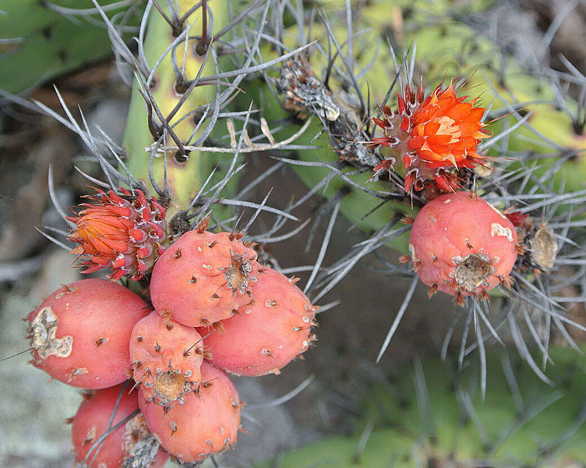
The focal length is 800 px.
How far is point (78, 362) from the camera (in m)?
0.250
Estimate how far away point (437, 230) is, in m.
0.267
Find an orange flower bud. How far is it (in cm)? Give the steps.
Position in the image: (119, 233)
Edge pixels: (71, 239), (165, 225)
Size in the image = √((165 − 71)² + (239 − 225)²) = 95 px
True size ≈ 3.0 cm
Distance from the camera = focal length × true size / size in the image = 800 × 3.0 / 95 = 25.3 cm
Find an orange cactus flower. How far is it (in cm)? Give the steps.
Position in the image: (431, 138)
Edge pixels: (375, 174), (479, 106)
Size in the image = √((479 − 375)² + (174 − 106)²) = 124 px
True size ≈ 4.2 cm
Distance from the camera = focal length × true size / size in the image = 800 × 4.2 / 124 = 27.1 cm
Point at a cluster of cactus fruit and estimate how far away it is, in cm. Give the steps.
Position in the image: (164, 334)
Edge pixels: (74, 385), (271, 268)
Size in the image = √((271 − 74)² + (385 − 268)²) = 229 px
True size ≈ 7.2 cm
Distance from the camera = focal length × true size / size in the image = 800 × 7.2 / 229 = 25.2 cm
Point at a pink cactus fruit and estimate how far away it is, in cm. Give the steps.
Position in the image: (85, 332)
Edge pixels: (43, 369), (132, 292)
Size in the image = √((132 − 43)² + (369 − 292)²) = 118 px
True size ≈ 3.7 cm
Distance from the camera = focal length × true size / size in the image = 800 × 3.7 / 118 = 25.1 cm
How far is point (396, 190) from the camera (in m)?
0.295
